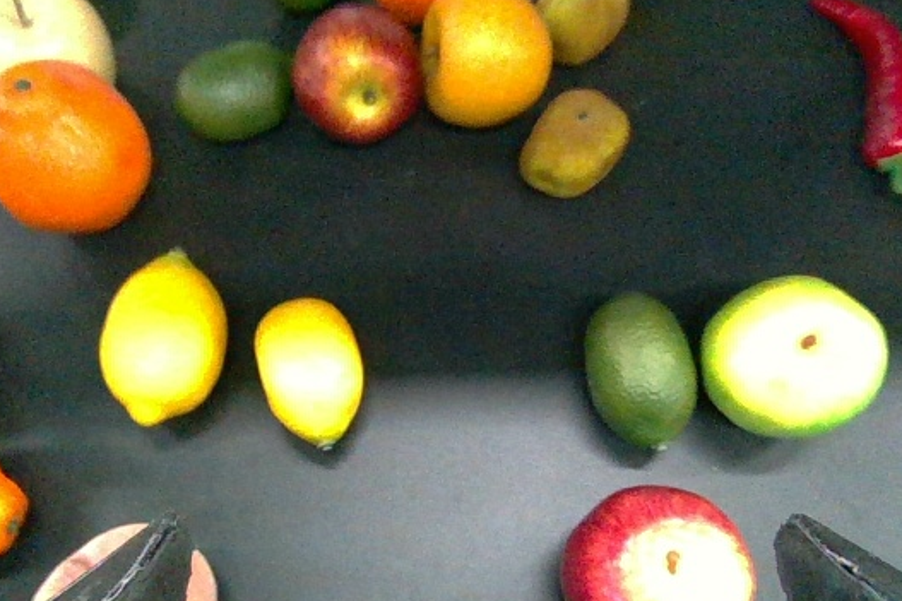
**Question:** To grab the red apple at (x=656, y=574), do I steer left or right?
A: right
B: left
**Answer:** A

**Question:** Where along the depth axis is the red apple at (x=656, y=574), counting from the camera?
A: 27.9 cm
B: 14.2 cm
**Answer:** A

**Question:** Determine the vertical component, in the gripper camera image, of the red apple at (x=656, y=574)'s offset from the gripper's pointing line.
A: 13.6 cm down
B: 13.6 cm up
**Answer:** A

